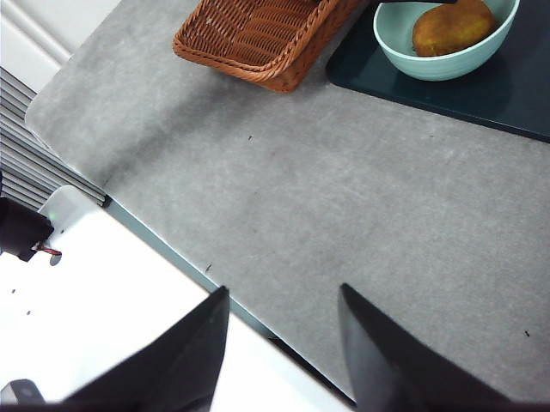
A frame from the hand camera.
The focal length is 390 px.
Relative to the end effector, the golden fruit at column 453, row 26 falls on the right.
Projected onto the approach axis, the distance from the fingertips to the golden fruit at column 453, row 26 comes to twenty-seven centimetres.
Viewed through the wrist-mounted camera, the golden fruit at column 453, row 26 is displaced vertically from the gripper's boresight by ten centimetres up.
